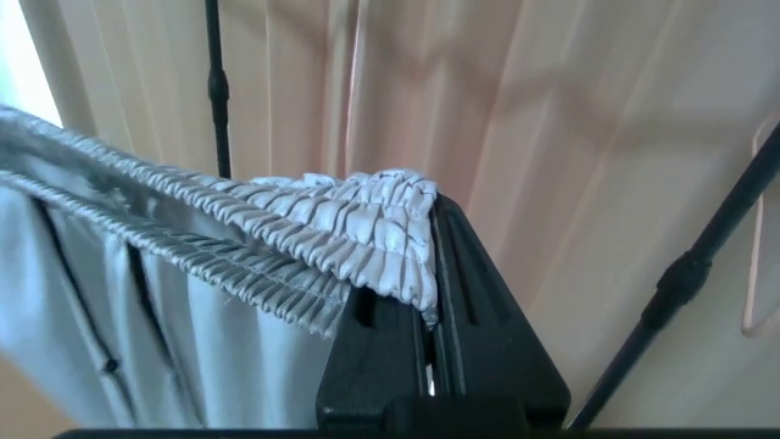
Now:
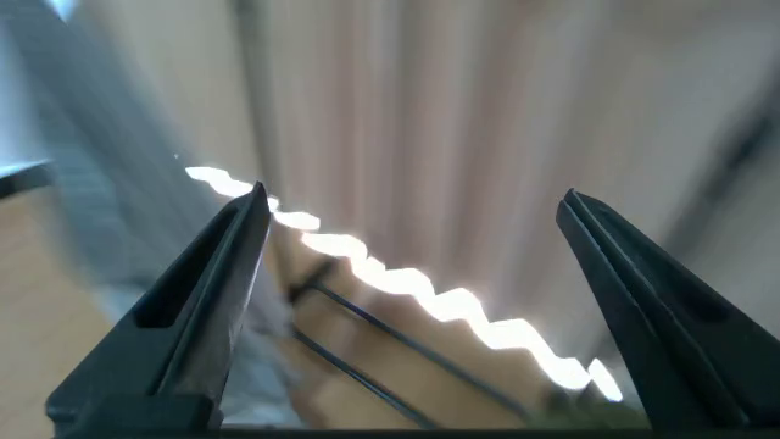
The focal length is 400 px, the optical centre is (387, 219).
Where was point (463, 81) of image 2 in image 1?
[422, 173]
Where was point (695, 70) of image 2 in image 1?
[627, 183]
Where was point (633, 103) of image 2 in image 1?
[575, 206]
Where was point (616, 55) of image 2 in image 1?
[559, 164]
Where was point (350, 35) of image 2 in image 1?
[314, 122]
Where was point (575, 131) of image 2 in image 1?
[525, 225]
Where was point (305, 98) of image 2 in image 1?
[266, 174]
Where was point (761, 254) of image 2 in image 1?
[691, 343]
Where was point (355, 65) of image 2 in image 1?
[318, 149]
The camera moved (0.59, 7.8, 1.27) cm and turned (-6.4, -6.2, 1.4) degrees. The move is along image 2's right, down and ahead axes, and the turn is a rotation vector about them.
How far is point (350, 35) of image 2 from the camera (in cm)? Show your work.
Same point in image 1: (314, 122)
Lens distortion: small
Corrected for the turn = (314, 122) rotated by (6.4, 6.2, -1.4) degrees = (353, 76)
Disparity in y = 76 - 35 = 41 px
Pixels from centre = 76 - 219 = -143 px
Depth = (focal length * move down - pixels from centre * move ahead) / disparity = (400 * 7.8 - (-143) * 1.27) / 41 = (3120 - (-181.61)) / 41 = 3301.61 / 41 = 80.5 cm
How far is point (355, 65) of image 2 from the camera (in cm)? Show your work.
Same point in image 1: (318, 149)
Lens distortion: small
Corrected for the turn = (318, 149) rotated by (6.4, 6.2, -1.4) degrees = (359, 104)
Disparity in y = 104 - 65 = 39 px
Pixels from centre = 104 - 219 = -115 px
Depth = (focal length * move down - pixels from centre * move ahead) / disparity = (400 * 7.8 - (-115) * 1.27) / 39 = (3120 - (-146.05)) / 39 = 3266.05 / 39 = 83.7 cm
